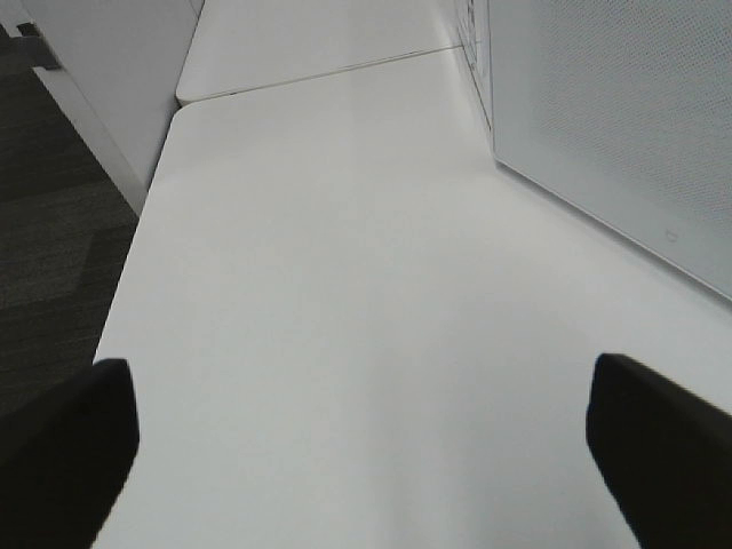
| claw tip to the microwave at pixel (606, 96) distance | 33.2 cm |
